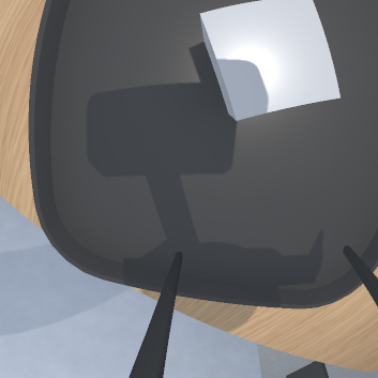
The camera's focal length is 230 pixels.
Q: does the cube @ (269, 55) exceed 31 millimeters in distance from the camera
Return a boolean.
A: true
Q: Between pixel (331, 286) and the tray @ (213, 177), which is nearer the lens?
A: Going with the tray @ (213, 177).
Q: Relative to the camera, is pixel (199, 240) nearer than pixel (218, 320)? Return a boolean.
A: true
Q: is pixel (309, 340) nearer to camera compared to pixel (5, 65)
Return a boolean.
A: false
